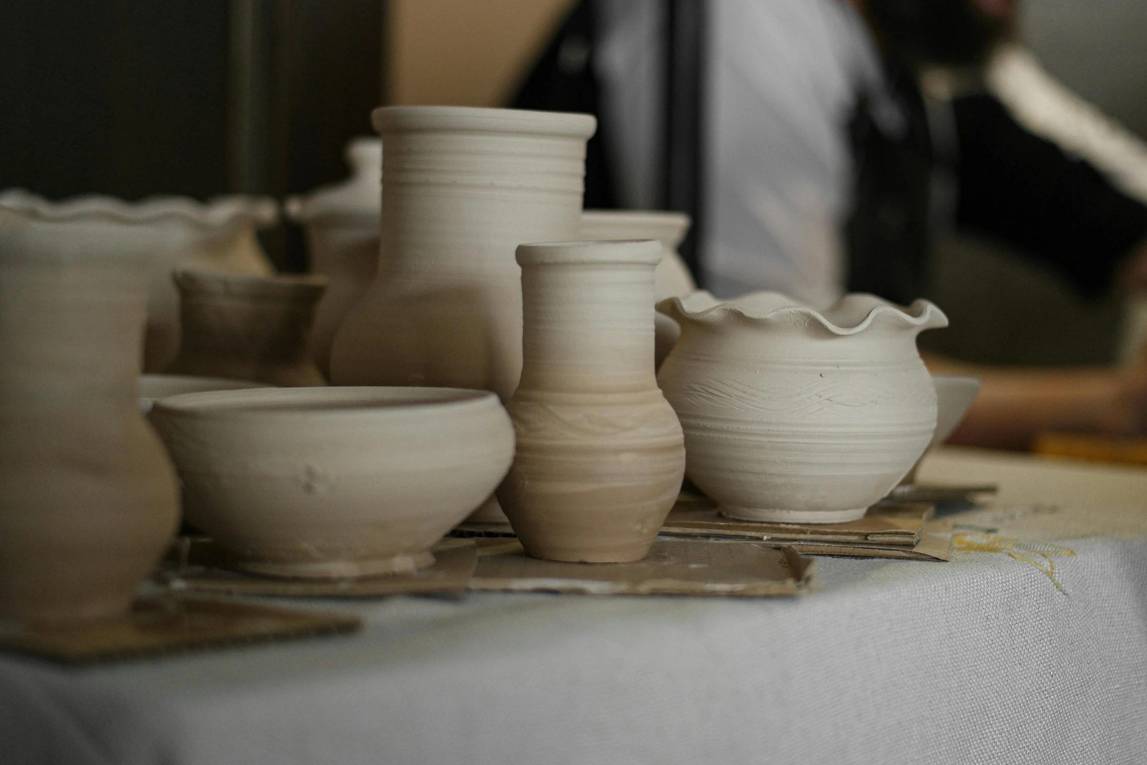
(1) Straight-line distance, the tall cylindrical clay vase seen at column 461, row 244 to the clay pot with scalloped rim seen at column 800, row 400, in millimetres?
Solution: 221mm.
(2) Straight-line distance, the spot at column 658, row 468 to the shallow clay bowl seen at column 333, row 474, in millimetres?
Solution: 184mm.
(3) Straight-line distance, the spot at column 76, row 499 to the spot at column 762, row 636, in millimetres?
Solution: 332mm.
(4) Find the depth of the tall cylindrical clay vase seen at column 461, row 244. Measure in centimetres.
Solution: 108.6cm.
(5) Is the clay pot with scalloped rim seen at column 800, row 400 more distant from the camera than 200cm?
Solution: No.
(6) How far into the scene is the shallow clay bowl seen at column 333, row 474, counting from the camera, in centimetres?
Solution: 88.9cm.
